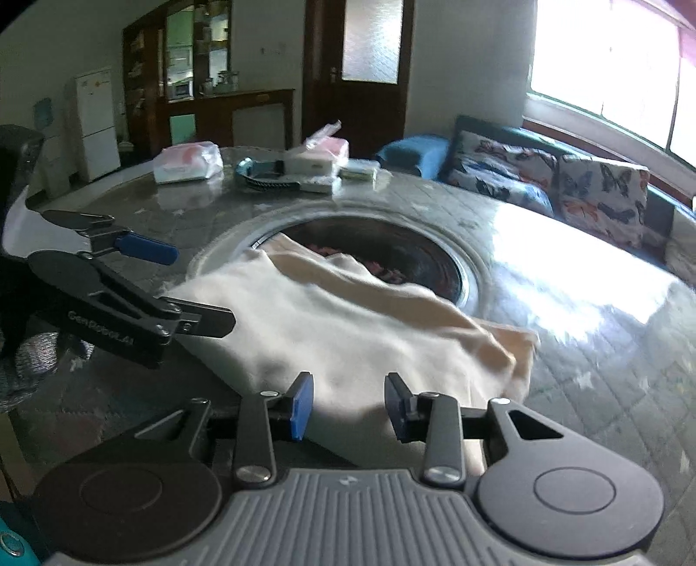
A string stretched from the point at 423,419 to the point at 460,45 would measure 2285 millimeters.
The estimated depth of the point at 423,419 from the camera is 95 millimeters.
Depth-wise, the point at 460,45 exceeds the point at 263,178 by 1008 millimeters.
The distance from the camera to the point at 239,43 is 2061 millimeters.
The point at 513,180 has a depth from the camera of 1512 millimeters.
The point at 329,246 is at a depth of 364 millimeters.
